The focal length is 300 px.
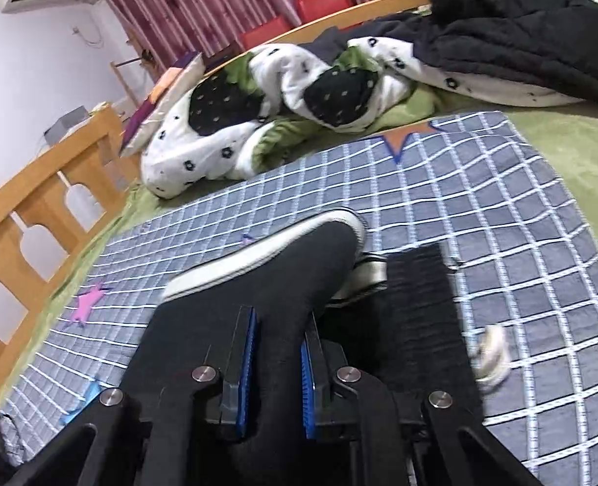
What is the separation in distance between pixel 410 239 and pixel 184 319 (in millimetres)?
254

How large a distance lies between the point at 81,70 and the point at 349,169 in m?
2.239

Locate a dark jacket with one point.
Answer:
(529,33)

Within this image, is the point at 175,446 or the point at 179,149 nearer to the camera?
the point at 175,446

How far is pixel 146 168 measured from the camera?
0.684 meters

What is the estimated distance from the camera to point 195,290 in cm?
30.9

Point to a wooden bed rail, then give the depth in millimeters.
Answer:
(25, 223), 638 millimeters

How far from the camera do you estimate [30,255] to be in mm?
668

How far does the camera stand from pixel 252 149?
22.60 inches

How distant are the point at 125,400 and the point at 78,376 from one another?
49.3 centimetres

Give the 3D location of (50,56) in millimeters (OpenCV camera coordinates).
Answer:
(-1693, -1303, 1238)

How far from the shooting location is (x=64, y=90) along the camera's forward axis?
136.8 centimetres

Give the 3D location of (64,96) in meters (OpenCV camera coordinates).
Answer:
(-1.524, -0.970, 1.362)

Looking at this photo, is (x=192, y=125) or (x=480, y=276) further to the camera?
(x=192, y=125)

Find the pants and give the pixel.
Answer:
(270, 288)

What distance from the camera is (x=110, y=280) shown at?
59.2 cm

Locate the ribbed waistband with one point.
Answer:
(421, 298)

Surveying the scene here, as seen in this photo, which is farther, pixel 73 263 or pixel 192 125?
pixel 73 263

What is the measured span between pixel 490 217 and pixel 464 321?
0.442ft

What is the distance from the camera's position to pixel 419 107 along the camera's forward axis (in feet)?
1.723

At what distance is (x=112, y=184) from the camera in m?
1.024
